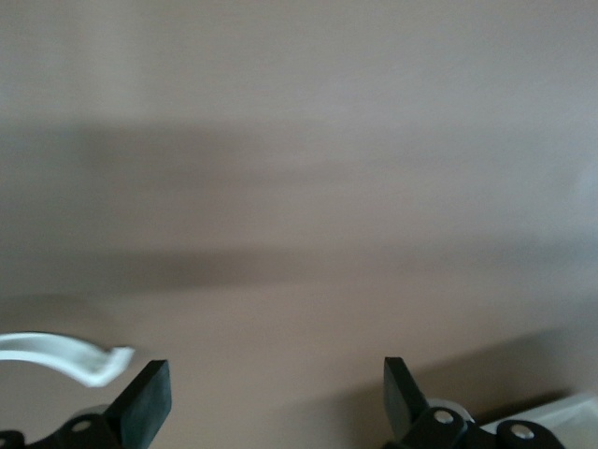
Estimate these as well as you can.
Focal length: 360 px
How far ahead, along the approach direction, is the white curved strip at (x=65, y=351) from the gripper fingers? Use meters.
Answer: 0.112 m forward.
In the left-right direction, how far is the white curved strip at (x=65, y=351) from the fingers? Use meters.
Answer: 0.174 m to the left.
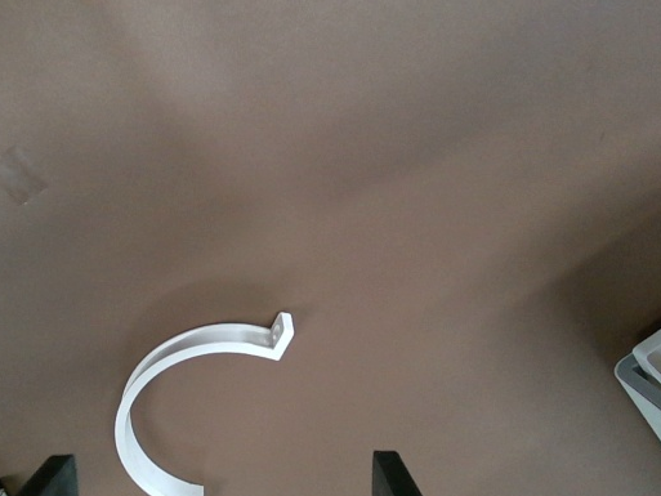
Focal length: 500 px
How far ahead, along the approach direction, is the curved white plastic clip at (x=128, y=432) from the gripper fingers? Use meters.
Answer: 0.201 m forward.
In the left-right direction, how far is the curved white plastic clip at (x=128, y=432) from the fingers? Use meters.
Answer: 0.088 m to the left.
